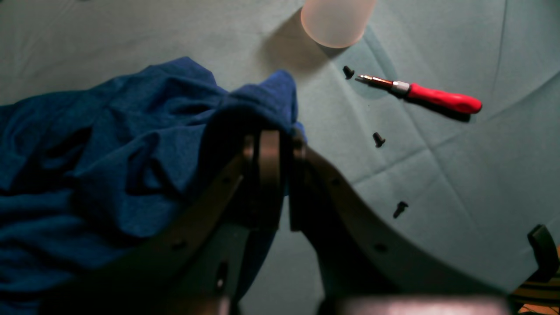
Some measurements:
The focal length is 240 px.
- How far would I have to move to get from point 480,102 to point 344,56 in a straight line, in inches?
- 6.6 in
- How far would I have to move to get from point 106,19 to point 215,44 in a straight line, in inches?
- 4.9 in
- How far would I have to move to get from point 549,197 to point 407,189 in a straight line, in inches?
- 7.1 in
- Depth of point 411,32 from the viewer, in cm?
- 31.7 cm
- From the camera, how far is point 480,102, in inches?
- 10.9 in
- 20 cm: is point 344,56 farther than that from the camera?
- yes
